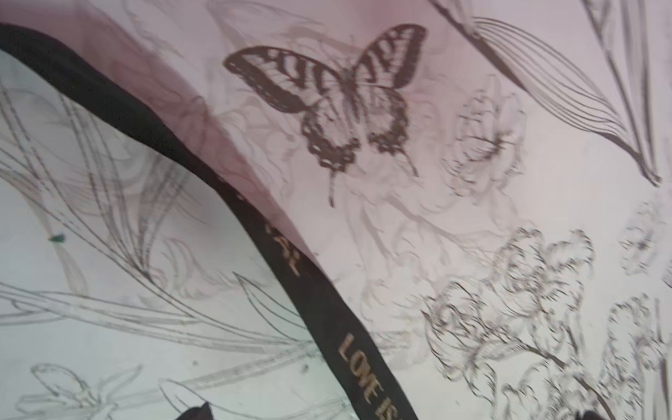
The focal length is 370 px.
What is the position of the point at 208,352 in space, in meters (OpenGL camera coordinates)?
(-0.049, -0.052, -0.152)

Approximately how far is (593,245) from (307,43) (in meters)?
0.22

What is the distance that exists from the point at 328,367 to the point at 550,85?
0.635 ft

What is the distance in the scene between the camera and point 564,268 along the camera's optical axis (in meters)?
0.22

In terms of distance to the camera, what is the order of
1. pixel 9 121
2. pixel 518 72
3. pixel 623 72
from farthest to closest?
pixel 623 72
pixel 518 72
pixel 9 121

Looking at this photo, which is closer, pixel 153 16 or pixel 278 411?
pixel 153 16

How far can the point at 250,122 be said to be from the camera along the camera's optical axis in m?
0.15

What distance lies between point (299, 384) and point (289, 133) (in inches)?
4.01

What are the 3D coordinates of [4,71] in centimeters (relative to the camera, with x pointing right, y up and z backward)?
(-9.6, 3.8, -12.6)

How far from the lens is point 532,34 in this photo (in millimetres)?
197

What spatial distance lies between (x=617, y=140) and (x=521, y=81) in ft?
0.33

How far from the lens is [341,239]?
16.7 cm

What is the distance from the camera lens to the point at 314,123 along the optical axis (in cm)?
15.9

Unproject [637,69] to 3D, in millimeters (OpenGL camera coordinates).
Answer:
(214, 94, -234)

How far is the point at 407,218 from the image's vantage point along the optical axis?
0.18 meters

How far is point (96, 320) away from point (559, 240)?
0.24 m

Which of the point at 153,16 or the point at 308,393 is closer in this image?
the point at 153,16

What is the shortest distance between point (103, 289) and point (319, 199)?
0.08m

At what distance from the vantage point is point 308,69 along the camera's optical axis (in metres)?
0.16

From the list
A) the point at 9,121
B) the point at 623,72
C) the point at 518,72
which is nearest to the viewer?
the point at 9,121

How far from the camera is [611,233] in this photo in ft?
0.79

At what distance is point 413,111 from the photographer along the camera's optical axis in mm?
174
